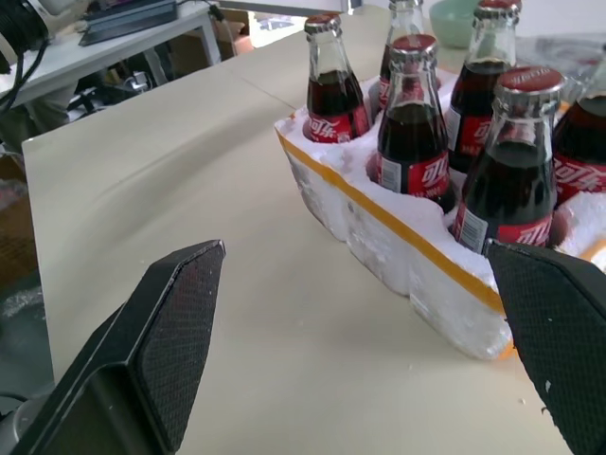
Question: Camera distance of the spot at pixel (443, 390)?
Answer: Its depth is about 24.8 centimeters.

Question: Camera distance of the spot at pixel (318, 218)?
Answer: Its depth is about 37.5 centimeters.

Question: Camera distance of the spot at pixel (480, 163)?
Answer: Its depth is about 19.7 centimeters.

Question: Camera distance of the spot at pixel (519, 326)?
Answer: Its depth is about 8.7 centimeters.

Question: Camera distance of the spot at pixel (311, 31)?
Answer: Its depth is about 27.0 centimeters.

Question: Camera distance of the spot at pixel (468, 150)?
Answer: Its depth is about 28.6 centimeters.

